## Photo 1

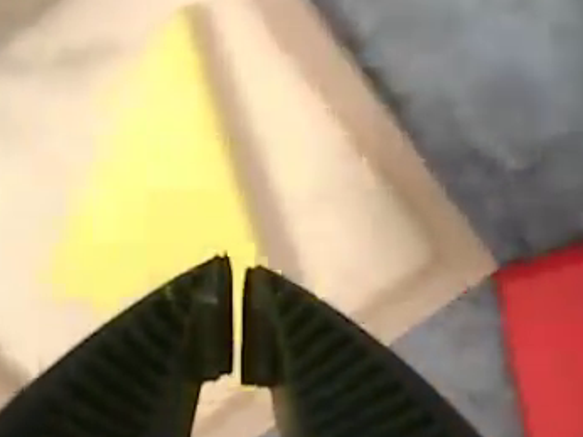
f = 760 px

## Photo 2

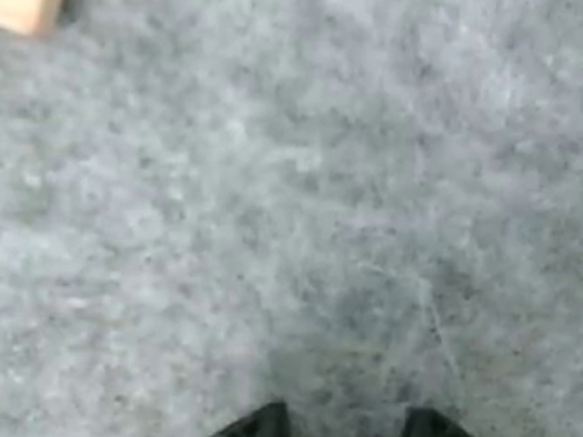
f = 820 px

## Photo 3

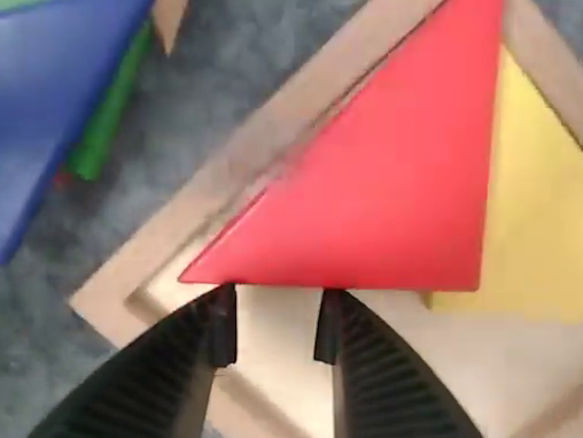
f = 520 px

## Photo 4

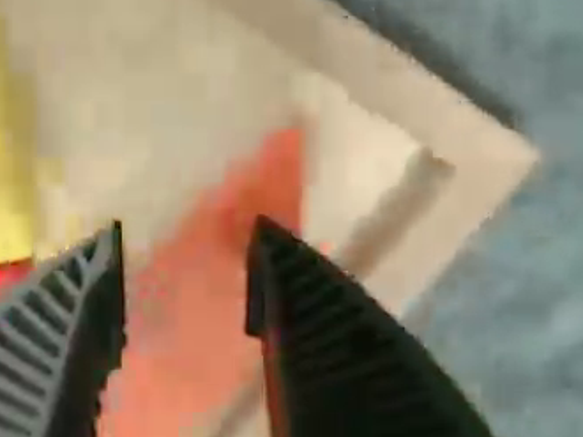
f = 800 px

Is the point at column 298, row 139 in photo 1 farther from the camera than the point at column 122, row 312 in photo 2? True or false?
True

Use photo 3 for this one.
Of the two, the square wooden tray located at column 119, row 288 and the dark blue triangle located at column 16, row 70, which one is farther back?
square wooden tray

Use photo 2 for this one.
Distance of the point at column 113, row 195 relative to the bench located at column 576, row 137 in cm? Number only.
6.3

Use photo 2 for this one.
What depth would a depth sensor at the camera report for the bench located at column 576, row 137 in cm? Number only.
11.1

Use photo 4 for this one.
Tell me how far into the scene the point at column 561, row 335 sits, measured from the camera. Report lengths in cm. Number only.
14.6

